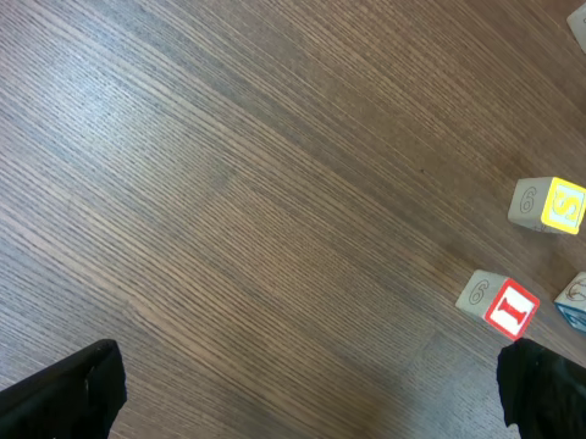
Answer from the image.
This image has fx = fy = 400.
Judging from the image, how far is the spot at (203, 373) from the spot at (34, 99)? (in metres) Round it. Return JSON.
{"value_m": 0.17}
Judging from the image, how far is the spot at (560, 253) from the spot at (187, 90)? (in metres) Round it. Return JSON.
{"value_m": 0.27}
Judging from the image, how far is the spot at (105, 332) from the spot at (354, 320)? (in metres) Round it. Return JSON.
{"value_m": 0.14}
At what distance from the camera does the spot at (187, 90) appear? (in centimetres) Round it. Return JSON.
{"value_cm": 23}
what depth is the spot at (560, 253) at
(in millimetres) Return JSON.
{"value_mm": 267}
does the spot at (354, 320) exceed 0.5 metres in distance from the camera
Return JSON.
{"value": false}
